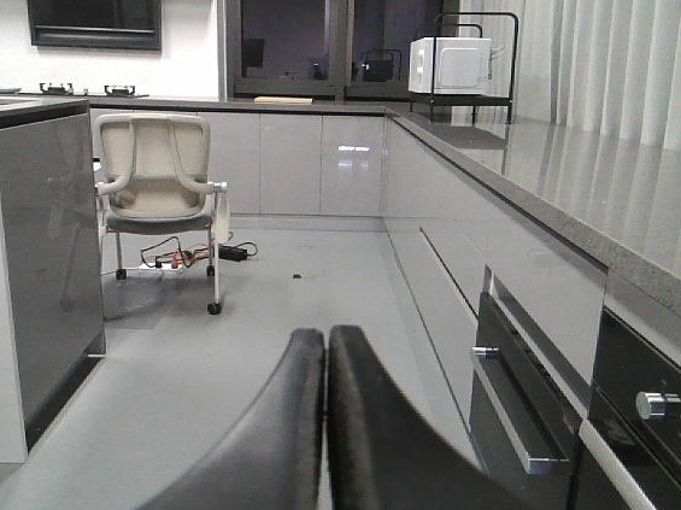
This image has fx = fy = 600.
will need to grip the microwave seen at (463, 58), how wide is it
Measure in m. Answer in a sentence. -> I'd put it at 0.23 meters.
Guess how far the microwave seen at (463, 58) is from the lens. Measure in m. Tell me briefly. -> 2.61 meters from the camera.
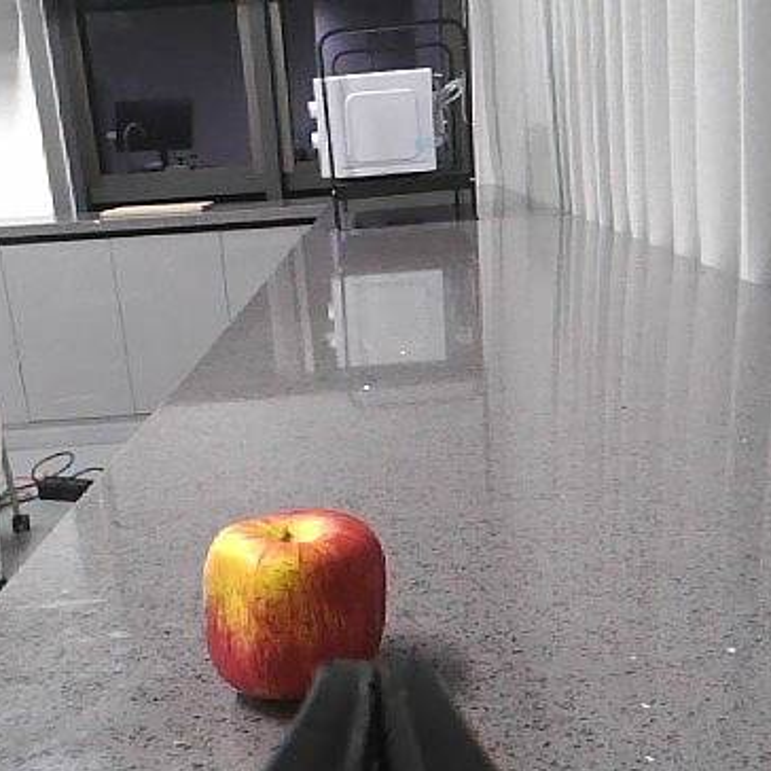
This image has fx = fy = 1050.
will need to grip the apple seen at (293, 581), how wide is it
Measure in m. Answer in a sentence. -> I'd put it at 0.07 meters.
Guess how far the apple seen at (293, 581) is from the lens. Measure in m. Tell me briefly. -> 0.37 meters from the camera.
